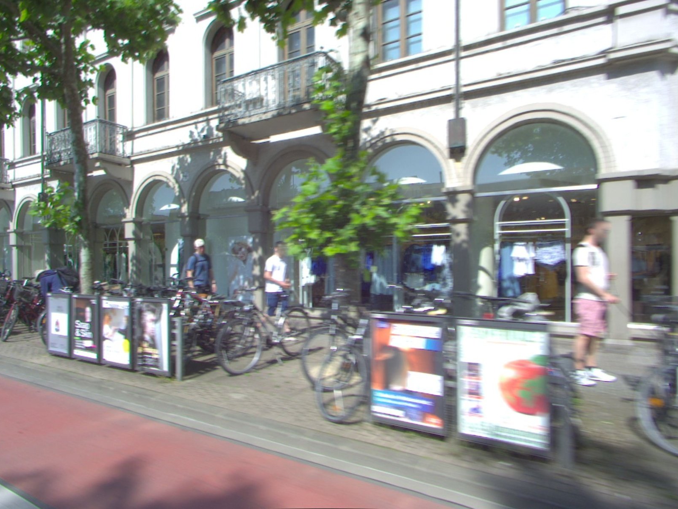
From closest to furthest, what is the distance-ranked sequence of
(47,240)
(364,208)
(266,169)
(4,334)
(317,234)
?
(317,234), (364,208), (4,334), (266,169), (47,240)

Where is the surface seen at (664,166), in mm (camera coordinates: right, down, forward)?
(5057, -1320, 6677)

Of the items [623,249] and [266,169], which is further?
[266,169]

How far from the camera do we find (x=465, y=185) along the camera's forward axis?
7.94 metres

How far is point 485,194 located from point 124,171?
1042cm

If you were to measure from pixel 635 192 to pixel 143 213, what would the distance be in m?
12.4

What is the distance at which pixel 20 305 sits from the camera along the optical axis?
7983 millimetres

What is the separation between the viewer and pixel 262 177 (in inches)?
403

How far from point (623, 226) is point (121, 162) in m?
12.5

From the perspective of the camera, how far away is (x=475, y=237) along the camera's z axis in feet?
30.3

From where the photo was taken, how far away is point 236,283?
1218 cm

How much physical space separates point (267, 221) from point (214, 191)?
2.47 m

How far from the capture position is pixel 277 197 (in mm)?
10718

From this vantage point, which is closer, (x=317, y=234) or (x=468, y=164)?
(x=317, y=234)

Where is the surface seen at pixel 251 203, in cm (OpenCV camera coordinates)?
(-220, -123, 1040)

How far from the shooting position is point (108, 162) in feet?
40.2

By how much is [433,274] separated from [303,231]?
5.12 meters

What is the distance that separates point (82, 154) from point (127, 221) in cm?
477

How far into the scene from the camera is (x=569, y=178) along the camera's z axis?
339 inches

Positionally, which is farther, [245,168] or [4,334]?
[245,168]

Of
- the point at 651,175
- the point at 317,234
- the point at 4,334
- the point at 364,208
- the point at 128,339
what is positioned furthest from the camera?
the point at 4,334

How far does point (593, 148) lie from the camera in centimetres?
720

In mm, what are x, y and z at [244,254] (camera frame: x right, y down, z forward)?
(-2767, 10, 12057)
